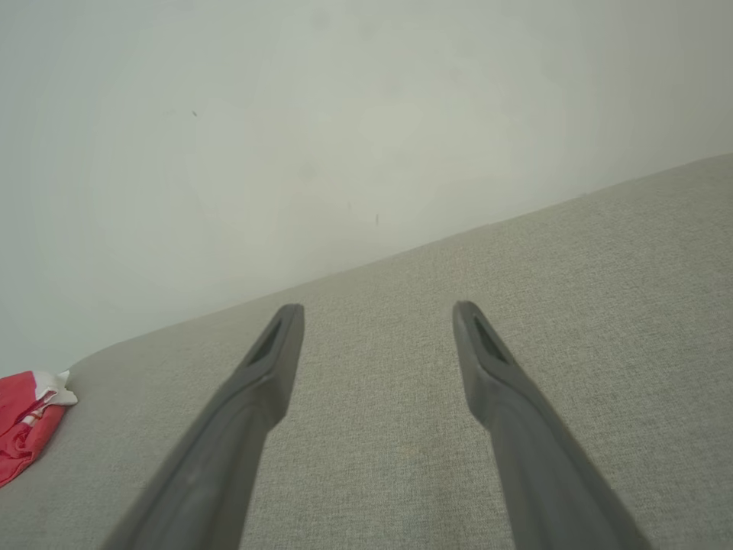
Q: What depth does the camera see pixel column 385, row 394 at? Use millimetres.
A: 262 mm.
Q: How far is pixel column 87, row 162 to pixel column 385, row 394? Use millimetres.
A: 653 mm.
Q: How much more remote from the camera is pixel column 87, row 162 than pixel column 6, row 419? Use millimetres.
A: 207 mm.
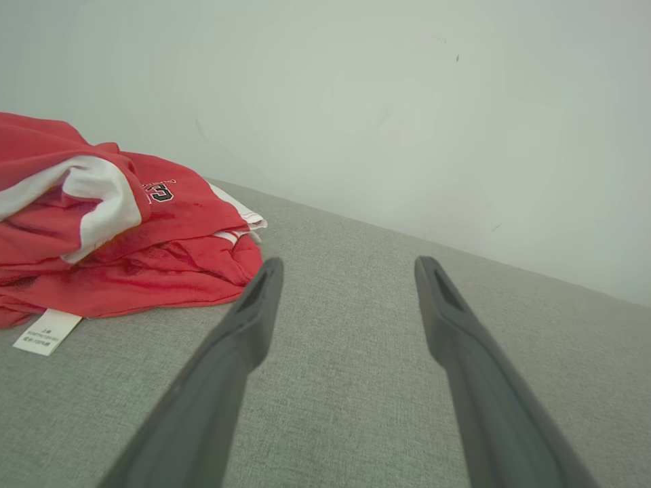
Q: What depth does the camera see pixel column 72, row 227 at? Use millimetres.
A: 217 mm.
Q: How far is pixel column 513, row 224 to pixel column 109, row 209? Use millimetres.
A: 620 mm.
Q: How much more remote from the camera is pixel column 41, row 29 than pixel column 541, row 320? Use millimetres.
A: 236 mm.
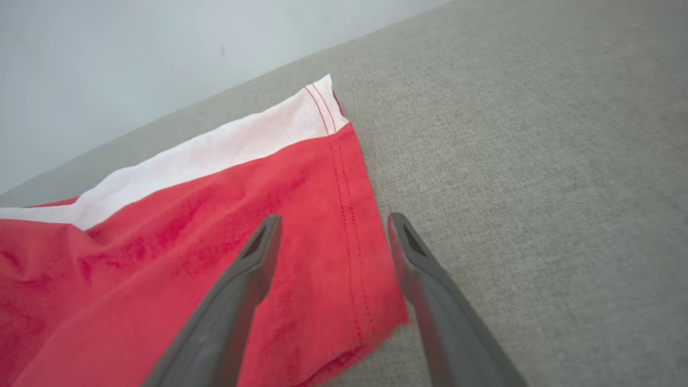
Q: What depth does the camera see pixel column 293, row 342 at? Use millimetres.
A: 116 mm.
Q: How far is pixel column 556, row 39 to pixel column 209, row 144? Use millimetres.
A: 257 mm.
